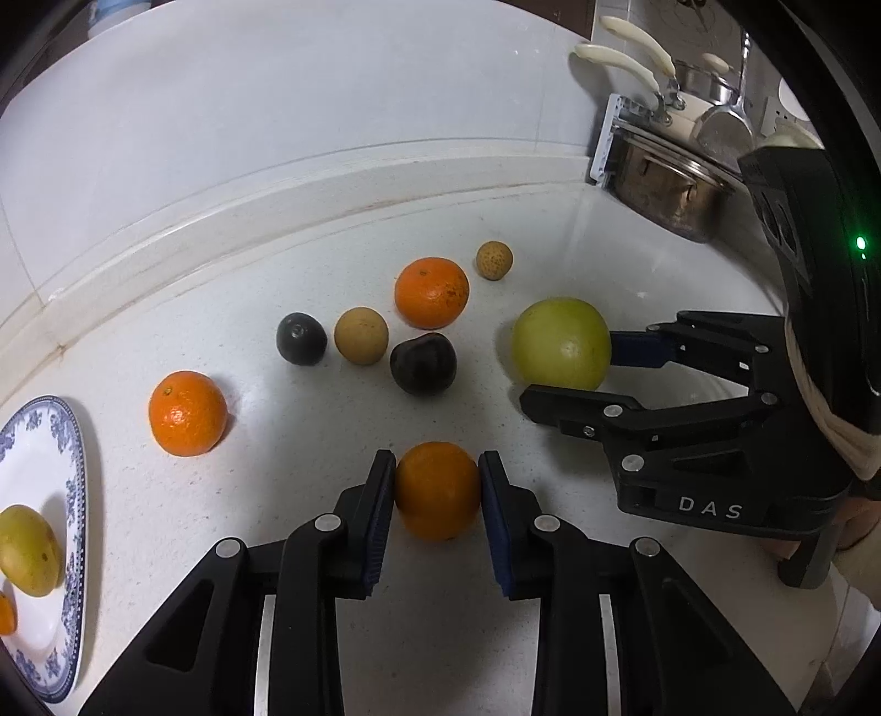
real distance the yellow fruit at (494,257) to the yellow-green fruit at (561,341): 10cm
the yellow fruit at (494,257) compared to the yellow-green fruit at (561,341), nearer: The yellow-green fruit
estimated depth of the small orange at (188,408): 11cm
